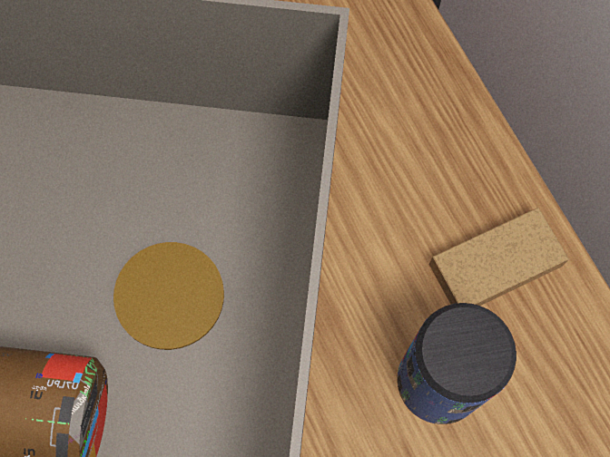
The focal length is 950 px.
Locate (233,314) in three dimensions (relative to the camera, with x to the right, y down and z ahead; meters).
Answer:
(-0.056, 0.067, 0.741)

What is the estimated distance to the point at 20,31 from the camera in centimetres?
70.8

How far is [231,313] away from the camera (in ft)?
2.433

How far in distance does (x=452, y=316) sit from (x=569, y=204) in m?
0.669

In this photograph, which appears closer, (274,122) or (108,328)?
(108,328)

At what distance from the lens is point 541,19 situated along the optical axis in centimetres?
109.0

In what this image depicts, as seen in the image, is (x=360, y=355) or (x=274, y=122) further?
(x=274, y=122)

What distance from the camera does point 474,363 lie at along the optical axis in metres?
0.611

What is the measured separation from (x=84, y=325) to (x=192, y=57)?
223 millimetres

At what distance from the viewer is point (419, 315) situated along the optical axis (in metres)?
0.746

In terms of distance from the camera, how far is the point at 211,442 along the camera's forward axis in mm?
710

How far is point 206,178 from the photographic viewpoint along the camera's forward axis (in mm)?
777

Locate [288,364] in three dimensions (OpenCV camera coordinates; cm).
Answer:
(-1.3, 10.5, 72.9)

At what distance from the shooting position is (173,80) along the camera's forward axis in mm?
757

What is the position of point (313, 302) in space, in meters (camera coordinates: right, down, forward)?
(0.005, 0.045, 0.573)

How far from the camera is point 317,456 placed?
0.710 m

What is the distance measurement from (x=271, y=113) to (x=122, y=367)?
0.793 ft

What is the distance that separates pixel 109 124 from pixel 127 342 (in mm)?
186

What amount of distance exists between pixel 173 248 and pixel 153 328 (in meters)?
0.066

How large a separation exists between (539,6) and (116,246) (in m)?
0.591
